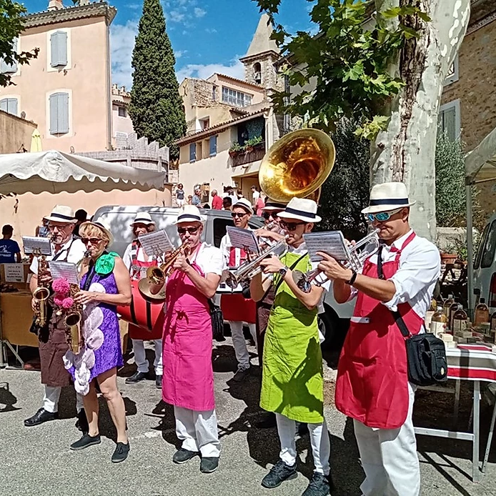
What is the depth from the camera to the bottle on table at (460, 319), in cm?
406.2
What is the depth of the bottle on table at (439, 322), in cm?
394.1
